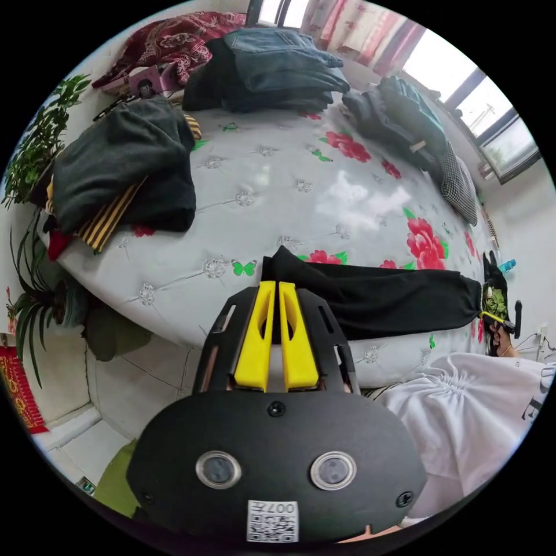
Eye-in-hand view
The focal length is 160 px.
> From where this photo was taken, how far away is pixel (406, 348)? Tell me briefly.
Somewhere near 24.9 centimeters.
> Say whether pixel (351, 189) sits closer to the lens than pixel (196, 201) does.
No
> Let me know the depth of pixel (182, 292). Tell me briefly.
Somewhere near 20.4 centimeters.
